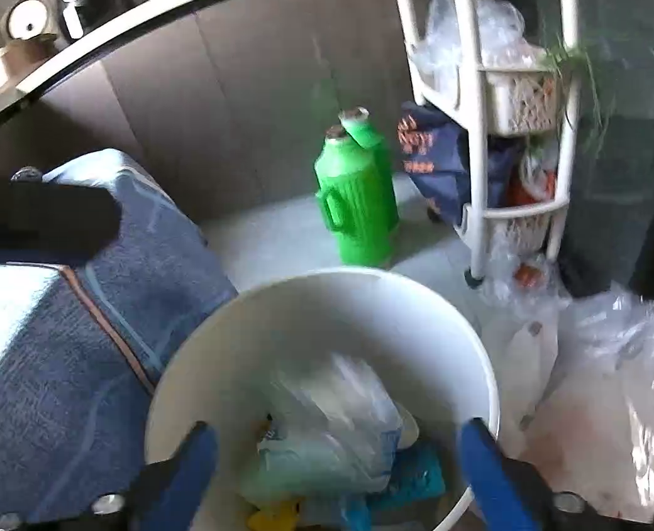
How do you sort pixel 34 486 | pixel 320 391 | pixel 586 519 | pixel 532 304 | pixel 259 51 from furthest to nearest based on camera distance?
pixel 259 51, pixel 532 304, pixel 320 391, pixel 34 486, pixel 586 519

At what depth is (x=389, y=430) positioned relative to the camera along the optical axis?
0.29m

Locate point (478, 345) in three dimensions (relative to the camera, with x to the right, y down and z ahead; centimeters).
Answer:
(7.8, 3.9, 18.6)

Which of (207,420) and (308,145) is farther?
(308,145)

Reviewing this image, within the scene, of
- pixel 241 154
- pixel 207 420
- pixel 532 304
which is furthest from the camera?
pixel 241 154

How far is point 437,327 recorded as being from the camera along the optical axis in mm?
226

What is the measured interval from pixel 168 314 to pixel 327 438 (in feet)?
0.50

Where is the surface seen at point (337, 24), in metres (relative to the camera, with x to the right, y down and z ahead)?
(0.021, -0.662, 0.906)

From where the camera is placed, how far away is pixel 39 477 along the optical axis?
13.4 cm

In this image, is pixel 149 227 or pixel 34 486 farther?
pixel 149 227

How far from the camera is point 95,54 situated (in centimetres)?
86.5

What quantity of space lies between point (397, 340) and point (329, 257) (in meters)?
0.76

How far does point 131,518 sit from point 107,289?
0.566 ft

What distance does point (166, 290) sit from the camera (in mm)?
255

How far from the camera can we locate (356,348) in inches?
11.64

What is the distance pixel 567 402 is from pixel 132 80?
1273 millimetres

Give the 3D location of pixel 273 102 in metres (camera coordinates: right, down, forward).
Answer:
(-0.154, -0.474, 1.037)

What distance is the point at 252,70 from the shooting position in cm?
97.2

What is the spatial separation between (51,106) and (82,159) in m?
0.89

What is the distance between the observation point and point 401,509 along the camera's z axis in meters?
0.27

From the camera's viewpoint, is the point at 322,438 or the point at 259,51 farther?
the point at 259,51

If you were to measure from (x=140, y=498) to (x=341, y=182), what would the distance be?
775mm

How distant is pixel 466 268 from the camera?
0.90 metres
